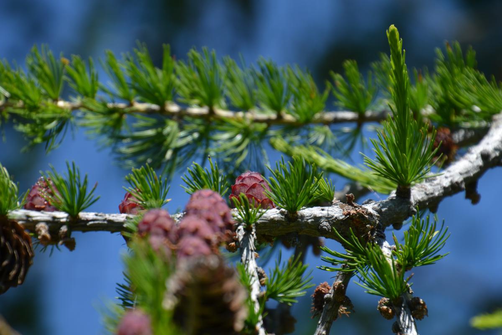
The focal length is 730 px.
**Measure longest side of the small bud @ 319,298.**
0.5 inches

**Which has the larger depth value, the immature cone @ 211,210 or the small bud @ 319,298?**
the small bud

